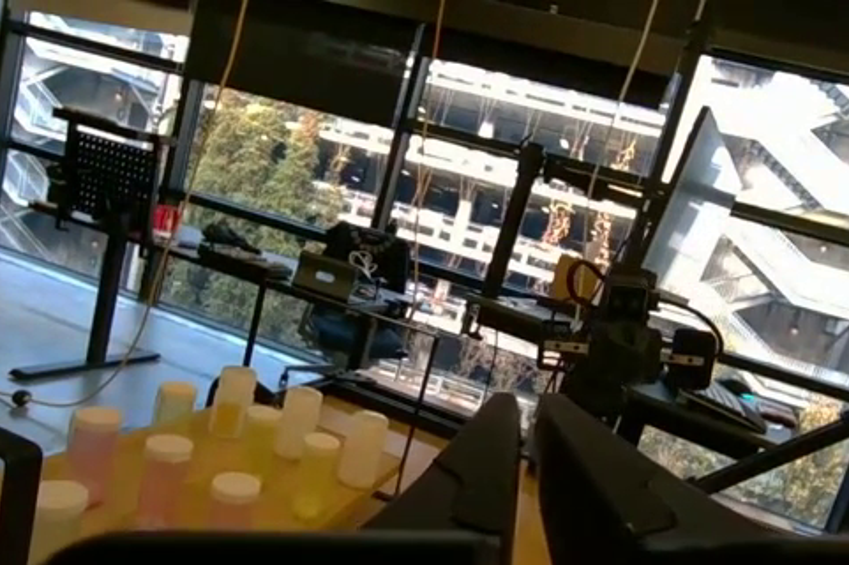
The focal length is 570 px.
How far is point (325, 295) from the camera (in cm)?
209.1
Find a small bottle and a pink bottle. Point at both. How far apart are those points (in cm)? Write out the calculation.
Small bottle: at (166, 447), depth ~ 35.1 cm
Pink bottle: at (96, 421), depth ~ 36.0 cm
Difference in the image plane ~ 5.2 cm
Depth difference = 36.0 - 35.1 = 0.9 cm
Straight-line distance = sqrt(difference in the image plane**2 + depth difference**2) = sqrt(5.2**2 + 0.9**2) = 5.3 cm
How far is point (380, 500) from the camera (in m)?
0.59
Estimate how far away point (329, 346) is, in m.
3.10
